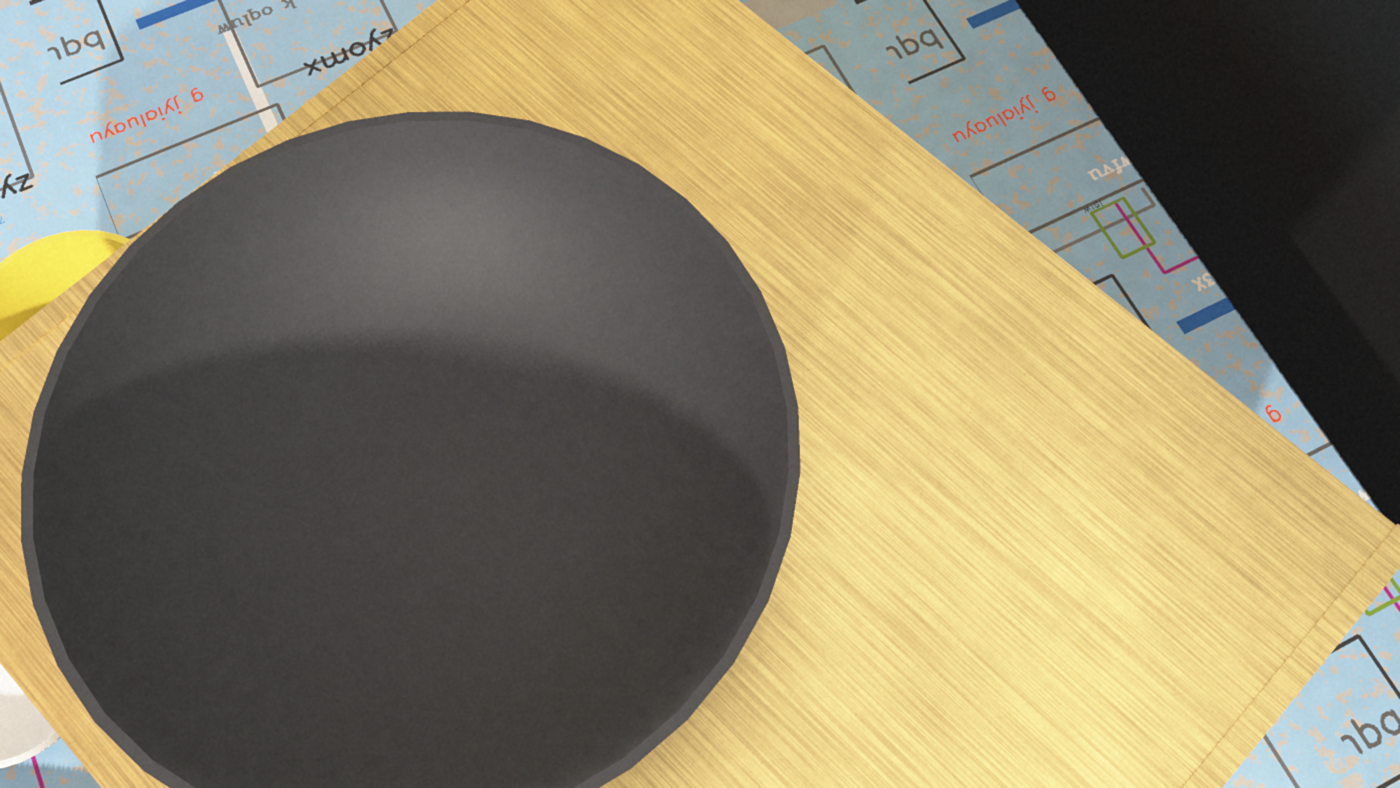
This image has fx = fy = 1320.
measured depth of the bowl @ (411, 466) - 15.6 in.
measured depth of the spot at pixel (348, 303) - 15.8 in.
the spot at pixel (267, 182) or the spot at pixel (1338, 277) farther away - The spot at pixel (1338, 277).
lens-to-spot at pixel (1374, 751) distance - 23.4 in.
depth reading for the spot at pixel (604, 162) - 14.4 in.
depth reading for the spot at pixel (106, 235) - 22.8 in.
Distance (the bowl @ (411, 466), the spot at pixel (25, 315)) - 11.9 in.
